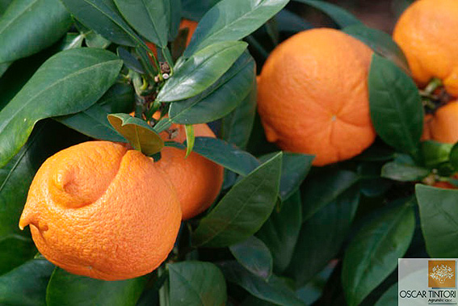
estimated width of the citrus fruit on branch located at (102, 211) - 3 inches.
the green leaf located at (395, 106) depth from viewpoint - 20 inches.
